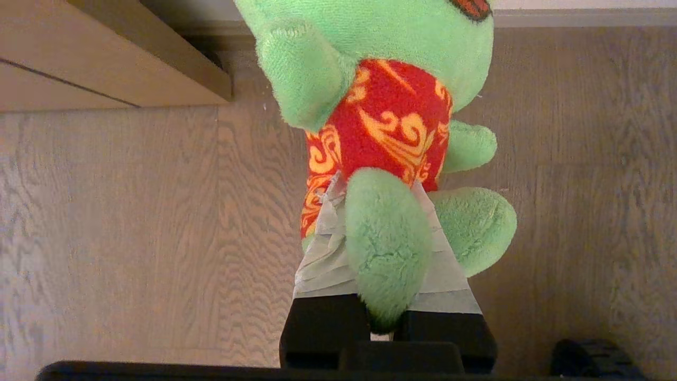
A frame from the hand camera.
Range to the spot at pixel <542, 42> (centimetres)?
57.1

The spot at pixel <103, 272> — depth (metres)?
0.618

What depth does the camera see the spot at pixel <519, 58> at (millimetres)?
573

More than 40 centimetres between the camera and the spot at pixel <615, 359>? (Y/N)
Y

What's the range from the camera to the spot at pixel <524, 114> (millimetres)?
576

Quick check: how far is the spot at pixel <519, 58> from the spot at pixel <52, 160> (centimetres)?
83.6

